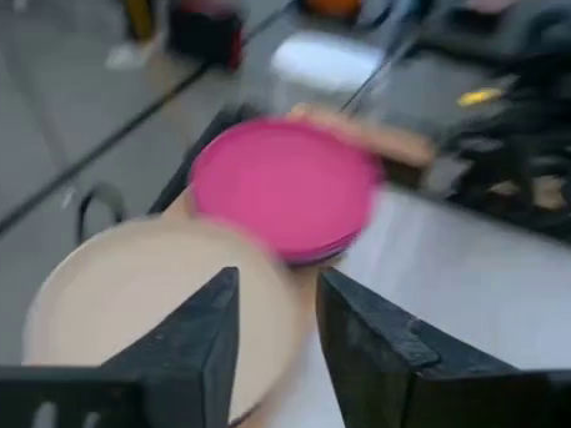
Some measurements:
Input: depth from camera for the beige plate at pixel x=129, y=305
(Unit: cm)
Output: 35.3 centimetres.
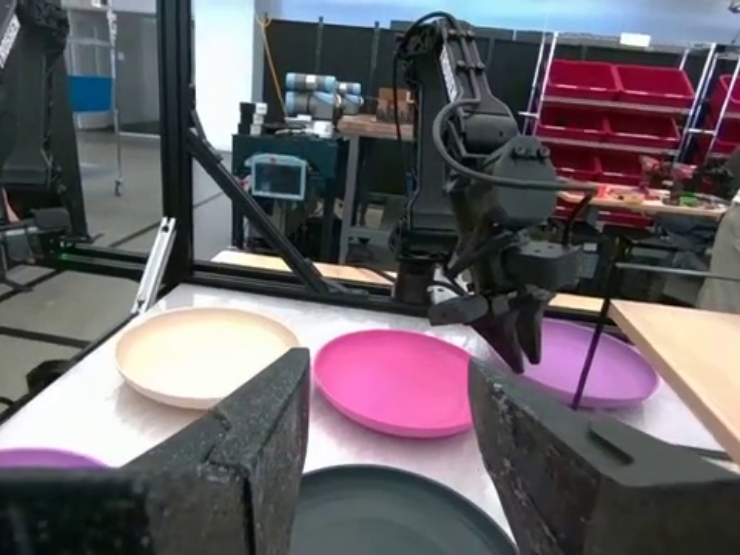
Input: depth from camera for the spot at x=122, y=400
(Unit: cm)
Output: 45.4 centimetres.
